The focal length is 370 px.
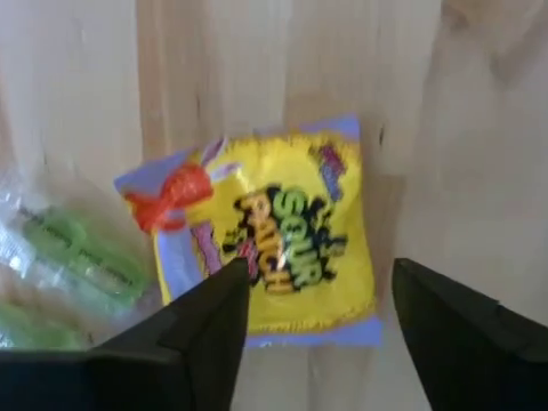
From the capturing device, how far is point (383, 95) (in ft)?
0.38

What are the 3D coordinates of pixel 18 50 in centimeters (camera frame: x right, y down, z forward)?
(-7.9, -4.8, 11.7)

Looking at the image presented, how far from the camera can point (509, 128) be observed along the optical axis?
11.8 centimetres

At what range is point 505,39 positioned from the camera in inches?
4.29

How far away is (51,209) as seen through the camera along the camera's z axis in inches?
5.37

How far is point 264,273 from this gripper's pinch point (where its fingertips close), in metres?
0.03

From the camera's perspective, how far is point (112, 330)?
15.3cm

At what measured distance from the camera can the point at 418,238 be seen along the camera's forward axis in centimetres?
13.4

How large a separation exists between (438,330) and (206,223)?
77 mm

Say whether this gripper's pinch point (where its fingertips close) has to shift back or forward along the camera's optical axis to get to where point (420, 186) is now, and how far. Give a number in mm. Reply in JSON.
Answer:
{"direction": "forward", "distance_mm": 18}

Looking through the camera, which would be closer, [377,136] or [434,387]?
[434,387]

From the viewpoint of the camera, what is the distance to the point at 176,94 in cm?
12.0

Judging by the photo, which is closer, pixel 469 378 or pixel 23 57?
pixel 469 378

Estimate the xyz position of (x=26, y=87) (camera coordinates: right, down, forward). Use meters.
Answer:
(-0.079, -0.038, 0.121)

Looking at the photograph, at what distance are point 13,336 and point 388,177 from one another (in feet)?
0.52

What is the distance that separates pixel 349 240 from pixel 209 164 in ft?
0.17

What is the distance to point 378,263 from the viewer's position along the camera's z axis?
0.454ft

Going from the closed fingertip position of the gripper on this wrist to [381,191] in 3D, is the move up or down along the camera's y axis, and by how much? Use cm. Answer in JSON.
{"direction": "up", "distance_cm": 2.5}

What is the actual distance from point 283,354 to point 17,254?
11.1 cm

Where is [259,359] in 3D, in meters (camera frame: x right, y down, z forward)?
(-0.006, 0.066, 0.157)

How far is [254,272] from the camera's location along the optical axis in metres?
0.13

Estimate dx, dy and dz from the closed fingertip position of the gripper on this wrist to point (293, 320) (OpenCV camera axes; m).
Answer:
(-0.007, 0.021, 0.024)

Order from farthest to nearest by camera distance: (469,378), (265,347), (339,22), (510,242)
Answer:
(265,347) → (510,242) → (339,22) → (469,378)

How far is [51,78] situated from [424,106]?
0.392 ft

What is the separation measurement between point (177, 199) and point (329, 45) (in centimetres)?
6.8

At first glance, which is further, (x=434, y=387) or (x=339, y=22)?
(x=339, y=22)

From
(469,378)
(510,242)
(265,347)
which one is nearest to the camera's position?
(469,378)
